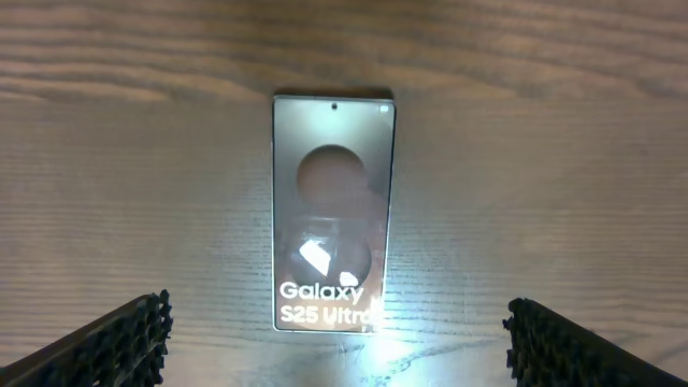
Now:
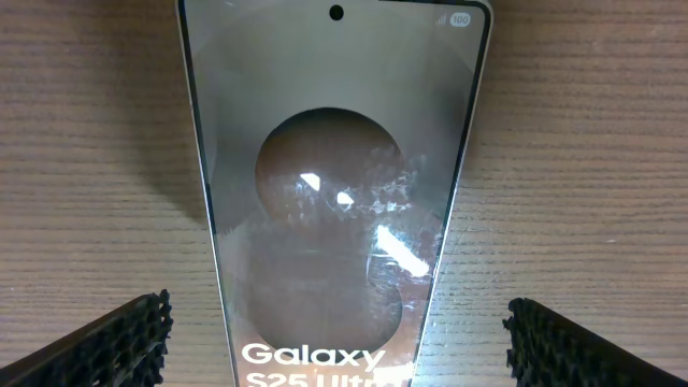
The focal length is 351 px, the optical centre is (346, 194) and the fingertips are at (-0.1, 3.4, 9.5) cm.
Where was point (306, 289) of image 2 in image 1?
[319, 244]
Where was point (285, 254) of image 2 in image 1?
[309, 222]
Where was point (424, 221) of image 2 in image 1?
[377, 201]
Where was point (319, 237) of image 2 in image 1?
[326, 212]
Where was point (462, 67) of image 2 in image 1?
[387, 127]
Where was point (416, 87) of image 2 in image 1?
[368, 136]
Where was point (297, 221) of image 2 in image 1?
[316, 203]
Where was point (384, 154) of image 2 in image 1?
[356, 166]
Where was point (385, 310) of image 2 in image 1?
[362, 257]
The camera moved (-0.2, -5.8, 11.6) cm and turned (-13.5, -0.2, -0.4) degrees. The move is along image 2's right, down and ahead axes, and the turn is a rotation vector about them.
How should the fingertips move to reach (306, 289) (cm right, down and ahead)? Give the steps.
Same point in image 1: (319, 244)
Lens distortion: small
Corrected for the turn = (319, 244) rotated by (13.5, 0.2, 0.4) degrees = (320, 161)
Shift in y = 161 - 289 = -128 px
Pixels from centre = 161 - 194 = -33 px
Depth = (focal length * move down - pixels from centre * move ahead) / shift = (351 * (-5.8) - (-33) * 11.6) / (-128) = (-2035.8 - (-382.8)) / (-128) = -1653 / (-128) = 12.9 cm
Right of the camera = (x - centre x) * depth / focal length = (306 - 346) * 12.9 / 351 = -1.5 cm
Down from the camera = (y - centre y) * depth / focal length = (289 - 194) * 12.9 / 351 = 3.5 cm
Offset = (right, down, depth) - fingertips = (-1.5, 3.5, 12.9) - (-0.1, 3.4, 9.5) = (-1.4, 0.1, 3.4) cm
Between the fingers? no
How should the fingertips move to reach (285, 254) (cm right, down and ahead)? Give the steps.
Same point in image 1: (309, 222)
Lens distortion: small
Corrected for the turn = (309, 222) rotated by (13.5, 0.2, 0.4) degrees = (310, 139)
Shift in y = 139 - 254 = -115 px
Pixels from centre = 139 - 194 = -55 px
Depth = (focal length * move down - pixels from centre * move ahead) / shift = (351 * (-5.8) - (-55) * 11.6) / (-115) = (-2035.8 - (-638)) / (-115) = -1397.8 / (-115) = 12.2 cm
Right of the camera = (x - centre x) * depth / focal length = (285 - 346) * 12.2 / 351 = -2.1 cm
Down from the camera = (y - centre y) * depth / focal length = (254 - 194) * 12.2 / 351 = 2.1 cm
Offset = (right, down, depth) - fingertips = (-2.1, 2.1, 12.2) - (-0.1, 3.4, 9.5) = (-2.0, -1.3, 2.7) cm
Between the fingers? no
